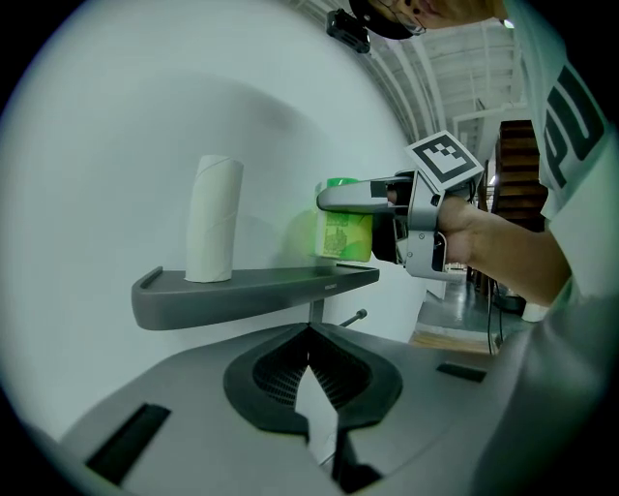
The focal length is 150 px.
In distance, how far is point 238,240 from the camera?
0.545 feet

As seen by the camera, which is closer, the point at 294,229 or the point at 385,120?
the point at 294,229

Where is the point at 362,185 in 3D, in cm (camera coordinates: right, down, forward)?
(5.4, -6.5, 13.9)

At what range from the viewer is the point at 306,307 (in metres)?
0.241

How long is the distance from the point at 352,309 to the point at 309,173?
323mm

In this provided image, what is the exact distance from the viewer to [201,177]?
94 mm

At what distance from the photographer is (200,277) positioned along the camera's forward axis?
0.091 m

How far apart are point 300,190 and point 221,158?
0.146m

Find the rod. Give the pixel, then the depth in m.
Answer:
[357,317], 0.233 m

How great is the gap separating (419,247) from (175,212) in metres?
0.255

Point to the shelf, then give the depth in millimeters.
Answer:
(252, 292), 81 millimeters

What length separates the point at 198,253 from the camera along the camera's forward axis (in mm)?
93

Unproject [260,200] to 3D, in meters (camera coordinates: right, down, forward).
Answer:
(-0.066, -0.065, 0.185)

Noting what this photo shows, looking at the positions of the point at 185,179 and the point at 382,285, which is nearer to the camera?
the point at 185,179

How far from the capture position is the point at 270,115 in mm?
185

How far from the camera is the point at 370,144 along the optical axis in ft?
1.483

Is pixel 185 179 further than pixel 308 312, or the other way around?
pixel 308 312

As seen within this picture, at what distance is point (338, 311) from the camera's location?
30.4 cm

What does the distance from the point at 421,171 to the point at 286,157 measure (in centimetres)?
19.1
